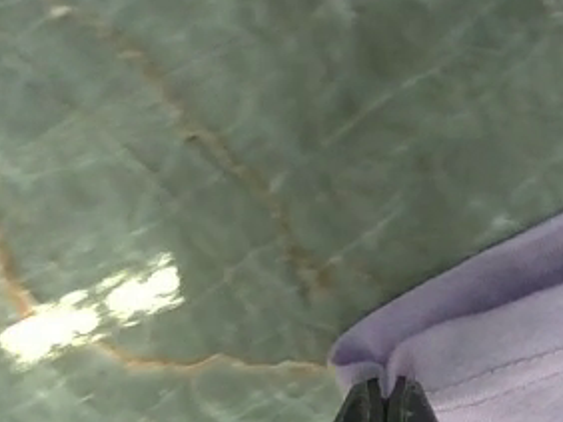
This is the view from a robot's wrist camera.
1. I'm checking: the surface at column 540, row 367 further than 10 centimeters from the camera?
yep
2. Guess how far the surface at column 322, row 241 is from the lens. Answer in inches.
roughly 5.7 inches
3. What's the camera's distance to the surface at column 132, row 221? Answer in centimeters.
roughly 14.2 centimeters
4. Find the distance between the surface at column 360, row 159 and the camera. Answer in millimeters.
roughly 139 millimeters
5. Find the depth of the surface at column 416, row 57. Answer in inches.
roughly 5.2 inches
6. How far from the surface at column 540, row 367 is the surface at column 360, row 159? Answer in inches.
roughly 2.2 inches
